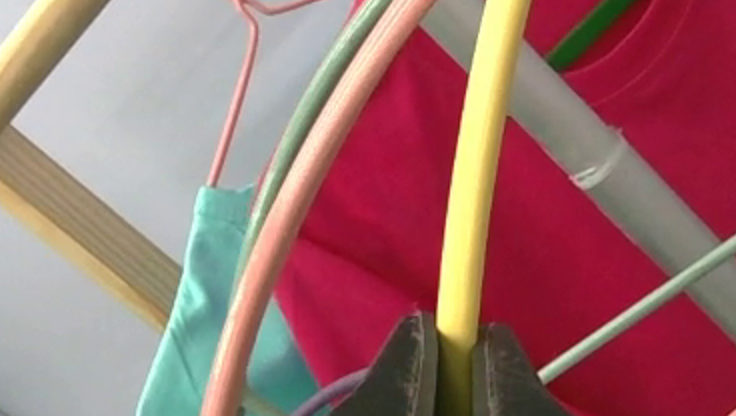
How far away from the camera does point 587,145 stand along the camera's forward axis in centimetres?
26.6

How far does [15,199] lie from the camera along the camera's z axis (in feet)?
1.713

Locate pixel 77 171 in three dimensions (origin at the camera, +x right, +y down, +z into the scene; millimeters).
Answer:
(-214, -27, 677)

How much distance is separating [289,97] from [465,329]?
49.7cm

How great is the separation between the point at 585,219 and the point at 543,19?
10.1cm

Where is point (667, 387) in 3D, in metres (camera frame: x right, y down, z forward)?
(0.159, 0.095, 0.441)

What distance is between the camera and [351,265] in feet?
1.294

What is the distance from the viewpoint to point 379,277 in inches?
15.75

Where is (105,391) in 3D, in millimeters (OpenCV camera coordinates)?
(-222, 157, 767)

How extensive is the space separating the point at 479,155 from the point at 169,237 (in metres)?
0.591

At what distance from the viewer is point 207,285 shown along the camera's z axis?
1.365 ft

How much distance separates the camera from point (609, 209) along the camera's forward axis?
0.276m

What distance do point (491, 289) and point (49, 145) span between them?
1.305 ft

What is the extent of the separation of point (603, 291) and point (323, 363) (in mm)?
143

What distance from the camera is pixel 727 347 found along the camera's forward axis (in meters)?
0.439

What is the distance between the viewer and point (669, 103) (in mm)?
427

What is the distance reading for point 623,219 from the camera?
10.85 inches
